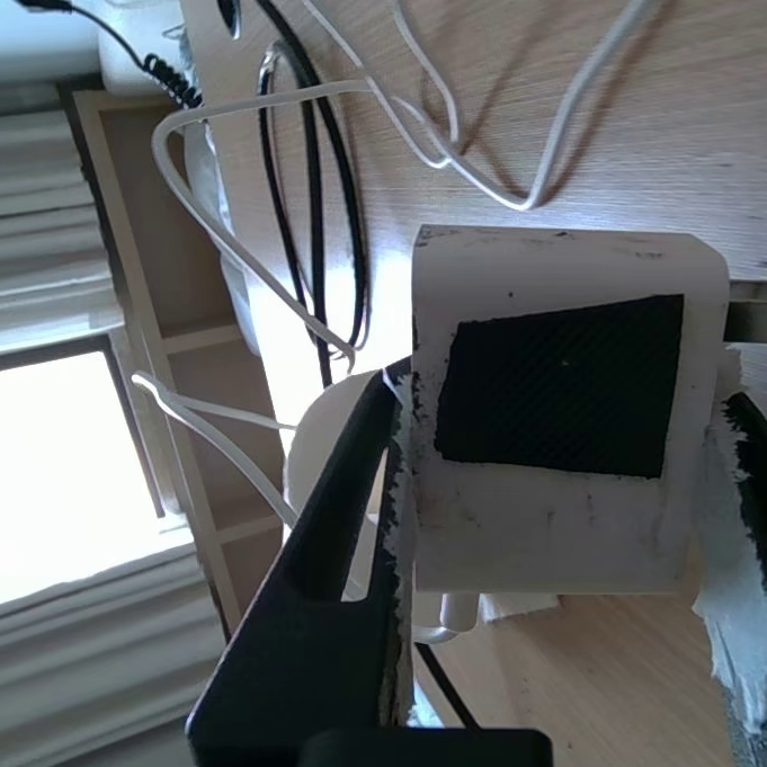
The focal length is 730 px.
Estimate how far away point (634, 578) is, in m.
0.123
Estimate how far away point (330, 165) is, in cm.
34.5
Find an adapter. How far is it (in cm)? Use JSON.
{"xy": [559, 407], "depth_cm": 11.2}
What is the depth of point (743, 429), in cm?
11.1
